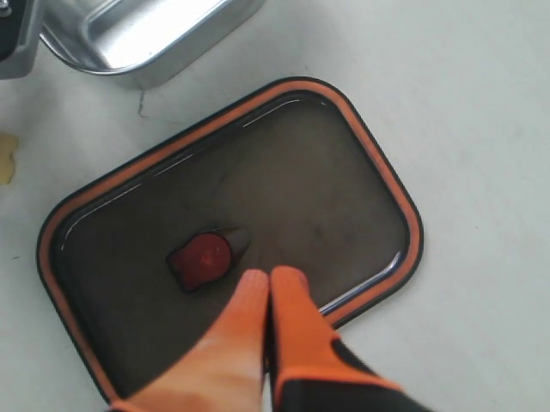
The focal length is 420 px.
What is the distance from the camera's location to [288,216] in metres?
0.274

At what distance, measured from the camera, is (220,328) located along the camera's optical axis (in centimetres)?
8.4

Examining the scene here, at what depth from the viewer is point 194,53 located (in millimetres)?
268

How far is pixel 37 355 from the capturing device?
0.265 meters

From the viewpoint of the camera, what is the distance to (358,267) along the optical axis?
271 mm

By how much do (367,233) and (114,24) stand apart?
8.51 inches

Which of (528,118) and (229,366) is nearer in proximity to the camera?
(229,366)

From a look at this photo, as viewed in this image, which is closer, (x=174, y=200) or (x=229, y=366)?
(x=229, y=366)

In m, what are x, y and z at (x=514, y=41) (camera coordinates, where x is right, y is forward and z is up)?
(0.163, 0.289, 0.099)

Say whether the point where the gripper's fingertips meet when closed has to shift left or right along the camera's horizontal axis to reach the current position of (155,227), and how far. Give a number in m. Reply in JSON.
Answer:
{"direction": "left", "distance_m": 0.075}

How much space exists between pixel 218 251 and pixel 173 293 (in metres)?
0.040

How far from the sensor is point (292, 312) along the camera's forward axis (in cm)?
9.1

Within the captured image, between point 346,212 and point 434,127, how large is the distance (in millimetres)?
82

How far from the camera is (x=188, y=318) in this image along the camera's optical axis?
0.874ft

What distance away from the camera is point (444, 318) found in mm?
271

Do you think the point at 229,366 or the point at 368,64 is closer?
the point at 229,366

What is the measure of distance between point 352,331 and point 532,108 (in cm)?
18.9

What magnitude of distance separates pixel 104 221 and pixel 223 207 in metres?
0.075

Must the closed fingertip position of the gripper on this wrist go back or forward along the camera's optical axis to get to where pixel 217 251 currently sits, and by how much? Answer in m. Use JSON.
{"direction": "forward", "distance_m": 0.142}

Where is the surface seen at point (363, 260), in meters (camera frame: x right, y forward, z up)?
(0.058, 0.271, -0.046)

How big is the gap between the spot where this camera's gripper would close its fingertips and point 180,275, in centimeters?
15.4

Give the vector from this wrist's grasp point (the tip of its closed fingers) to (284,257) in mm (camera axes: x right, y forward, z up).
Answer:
(8, 151, -13)

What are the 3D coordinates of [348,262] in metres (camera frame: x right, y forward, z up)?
(0.048, 0.271, -0.048)

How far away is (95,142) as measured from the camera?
0.278m

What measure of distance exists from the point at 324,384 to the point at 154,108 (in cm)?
24.6
